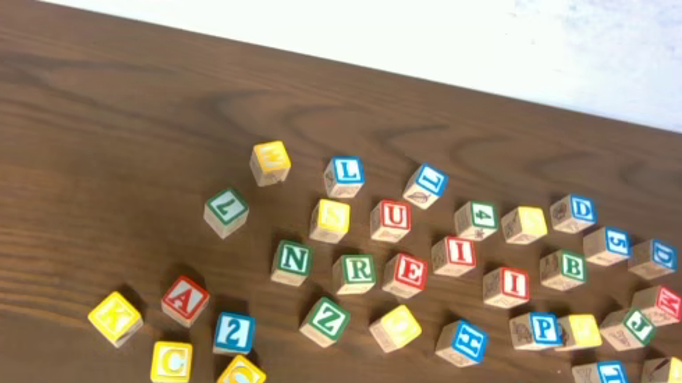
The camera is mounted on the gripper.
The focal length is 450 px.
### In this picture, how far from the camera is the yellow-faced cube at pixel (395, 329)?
approx. 0.40 m

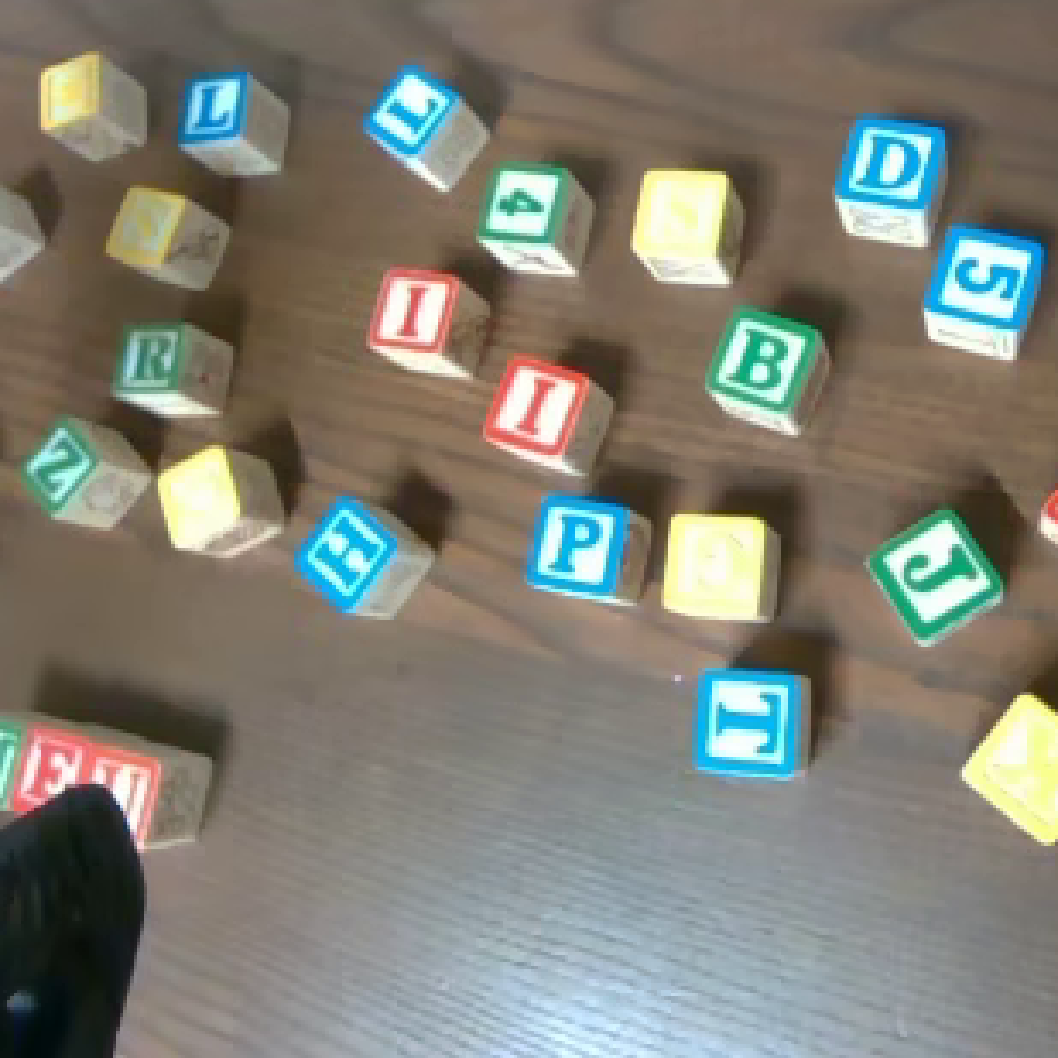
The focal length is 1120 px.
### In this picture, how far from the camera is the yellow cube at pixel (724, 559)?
approx. 0.35 m

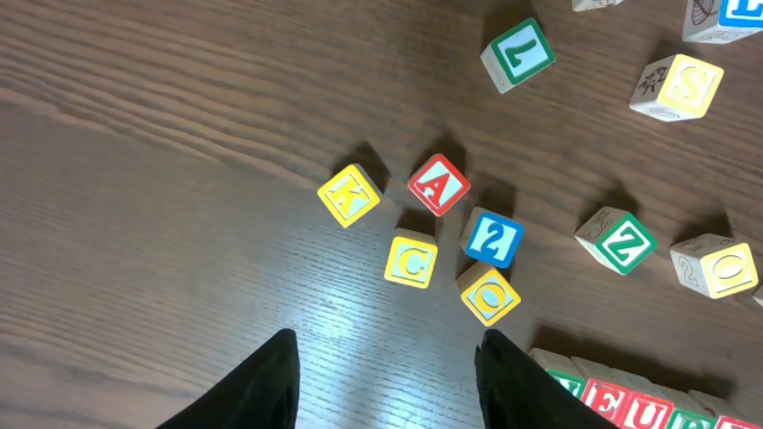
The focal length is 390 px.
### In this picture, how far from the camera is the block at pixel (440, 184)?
approx. 0.24 m

